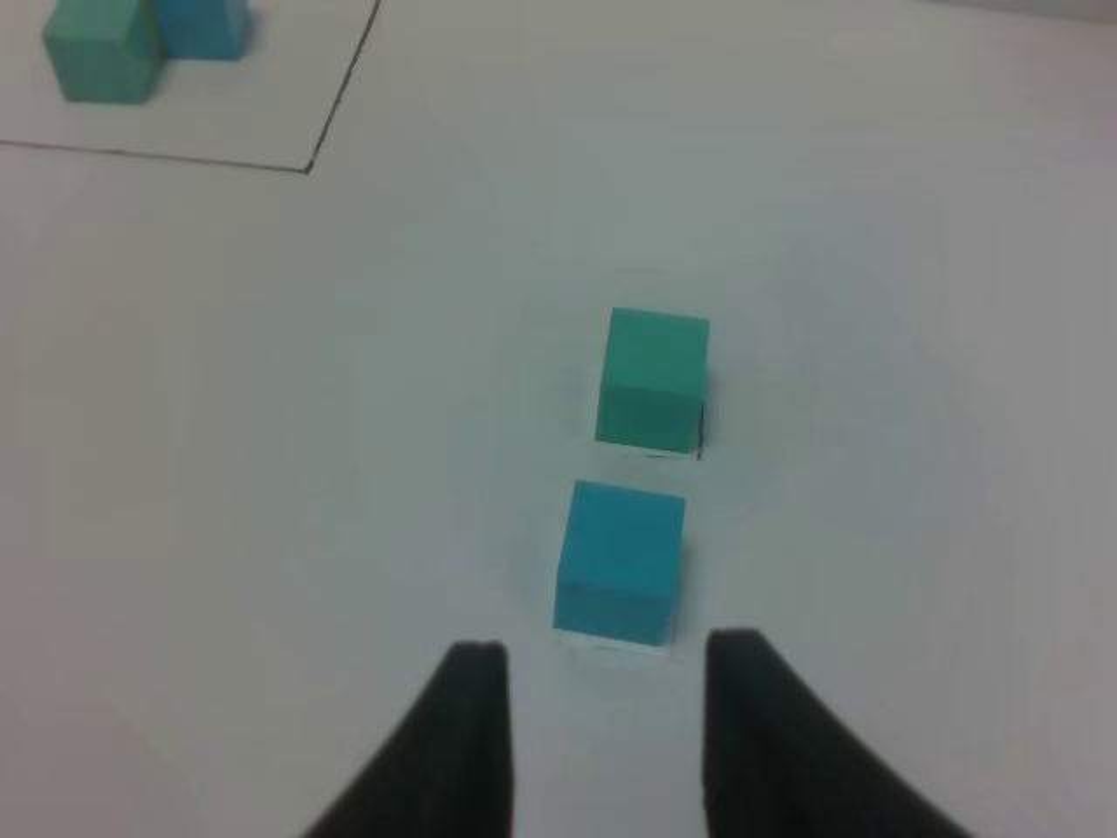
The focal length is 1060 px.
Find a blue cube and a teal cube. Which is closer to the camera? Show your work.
Blue cube: at (620, 563), depth ≈ 36.3 cm
Teal cube: at (655, 374), depth ≈ 41.5 cm
Compare the depths: 36.3 < 41.5
Closer: blue cube
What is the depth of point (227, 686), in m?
0.371
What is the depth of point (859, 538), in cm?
42.2
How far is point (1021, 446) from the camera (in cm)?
45.6
